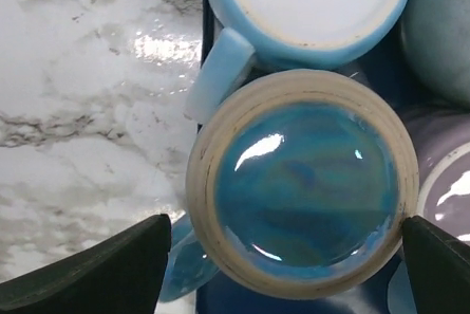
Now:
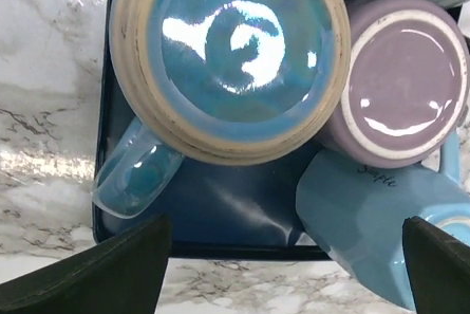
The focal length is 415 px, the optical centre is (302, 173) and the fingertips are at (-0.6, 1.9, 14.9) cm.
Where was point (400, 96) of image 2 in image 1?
out of view
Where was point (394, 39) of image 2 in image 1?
[469, 168]
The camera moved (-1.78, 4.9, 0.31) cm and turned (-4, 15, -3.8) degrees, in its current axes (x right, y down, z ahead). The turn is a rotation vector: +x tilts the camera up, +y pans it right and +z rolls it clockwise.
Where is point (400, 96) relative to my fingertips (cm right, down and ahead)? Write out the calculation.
Match in image 1: out of view, so can't triangulate
Depth ≈ 19.7 cm
Right of the camera = (x - centre x) · depth / focal length = (400 - 302) · 19.7 / 415 = 4.7 cm
Down from the camera = (y - centre y) · depth / focal length = (96 - 173) · 19.7 / 415 = -3.7 cm
From the fingertips = (right, down, depth) - fingertips = (4.7, -3.7, 19.7) - (-0.6, 1.9, 14.9) = (5.3, -5.6, 4.8) cm
Would the fingertips close on that exact spot? no
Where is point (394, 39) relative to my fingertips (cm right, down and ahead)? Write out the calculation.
Match in image 1: (469, 168)
Lens distortion: small
Without the rotation = (469, 168) rotated by (4, -15, 3.8) degrees = (354, 147)
Shift in y = 147 - 39 = 108 px
Pixels from centre = 147 - 173 = -26 px
Depth = (focal length · move down - pixels from centre · move ahead) / shift = (415 · 4.9 - (-26) · 0.31) / 108 = (2033.5 - (-8.06)) / 108 = 2041.56 / 108 = 18.9 cm
Right of the camera = (x - centre x) · depth / focal length = (394 - 302) · 18.9 / 415 = 4.2 cm
Down from the camera = (y - centre y) · depth / focal length = (39 - 173) · 18.9 / 415 = -6.1 cm
From the fingertips = (right, down, depth) - fingertips = (4.2, -6.1, 18.9) - (-0.6, 1.9, 14.9) = (4.8, -8.0, 4.0) cm
Would the fingertips close on that exact spot? no
